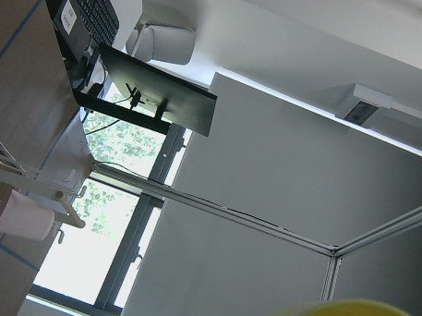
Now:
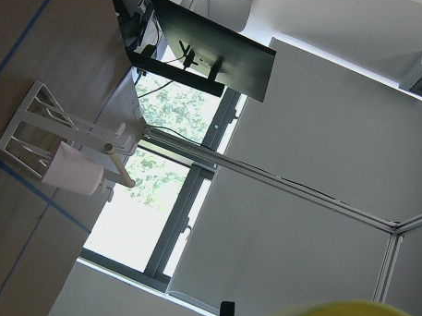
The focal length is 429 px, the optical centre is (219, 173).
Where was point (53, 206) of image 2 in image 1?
[1, 248]
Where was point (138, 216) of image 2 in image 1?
[88, 248]
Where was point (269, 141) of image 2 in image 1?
[216, 169]
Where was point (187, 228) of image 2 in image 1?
[138, 257]
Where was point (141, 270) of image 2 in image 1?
[92, 302]
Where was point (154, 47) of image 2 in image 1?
[101, 85]
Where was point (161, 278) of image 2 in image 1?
[112, 310]
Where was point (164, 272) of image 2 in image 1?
[115, 303]
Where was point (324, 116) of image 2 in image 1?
[268, 144]
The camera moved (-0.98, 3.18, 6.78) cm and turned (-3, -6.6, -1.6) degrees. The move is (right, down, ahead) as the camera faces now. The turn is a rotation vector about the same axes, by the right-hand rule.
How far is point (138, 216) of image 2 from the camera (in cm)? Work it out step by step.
Same point in image 1: (88, 248)
Lens distortion: small
Corrected for the turn = (88, 248) rotated by (3, 6.6, 1.6) degrees = (140, 220)
Parallax in y = 220 − 216 = 4 px, too small to triangulate
Estimated depth ≈ 280.3 cm
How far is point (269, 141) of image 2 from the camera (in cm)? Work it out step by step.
Same point in image 1: (216, 169)
Lens distortion: small
Corrected for the turn = (216, 169) rotated by (3, 6.6, 1.6) degrees = (266, 147)
Parallax in y = 147 − 141 = 6 px, too small to triangulate
Estimated depth ≈ 269.4 cm
